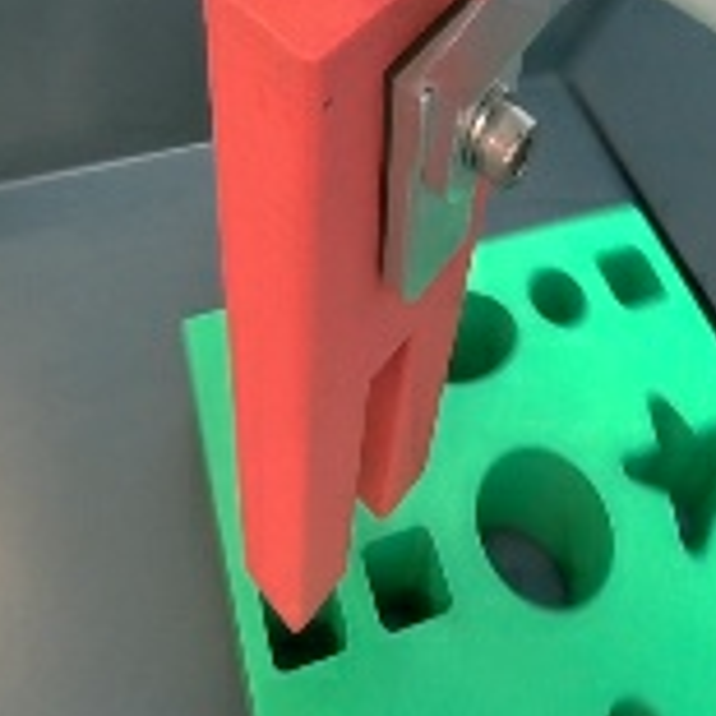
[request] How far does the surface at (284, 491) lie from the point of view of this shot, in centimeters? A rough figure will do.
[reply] 17 cm
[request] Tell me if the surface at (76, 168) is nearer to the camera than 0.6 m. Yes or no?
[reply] yes
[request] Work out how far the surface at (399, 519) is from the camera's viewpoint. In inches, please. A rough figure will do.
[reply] 11 in
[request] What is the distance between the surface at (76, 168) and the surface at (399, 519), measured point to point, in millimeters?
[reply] 266 mm
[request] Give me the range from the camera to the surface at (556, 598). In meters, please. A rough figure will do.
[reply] 0.32 m
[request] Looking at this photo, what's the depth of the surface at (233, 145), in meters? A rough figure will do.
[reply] 0.12 m
